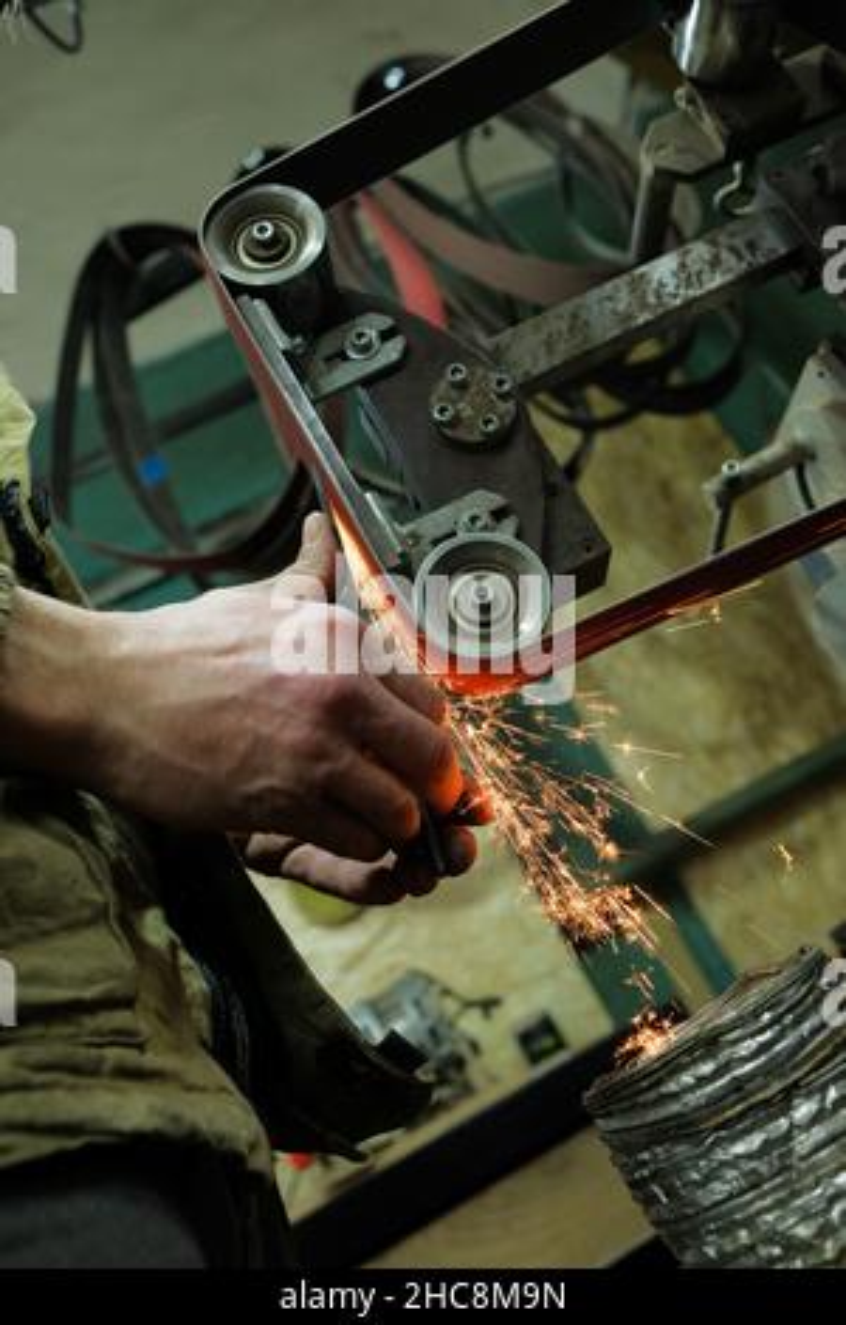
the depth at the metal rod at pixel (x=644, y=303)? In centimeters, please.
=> 95.4 cm.
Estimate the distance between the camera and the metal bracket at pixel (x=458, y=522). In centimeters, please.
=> 86.6 cm.
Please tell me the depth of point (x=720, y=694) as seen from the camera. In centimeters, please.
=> 130.9 cm.
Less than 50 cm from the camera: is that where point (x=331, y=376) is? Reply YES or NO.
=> NO.
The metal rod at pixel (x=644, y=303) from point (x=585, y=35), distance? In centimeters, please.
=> 11.9 cm.
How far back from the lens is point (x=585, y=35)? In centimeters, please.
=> 91.7 cm.
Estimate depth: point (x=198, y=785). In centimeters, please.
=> 81.4 cm.
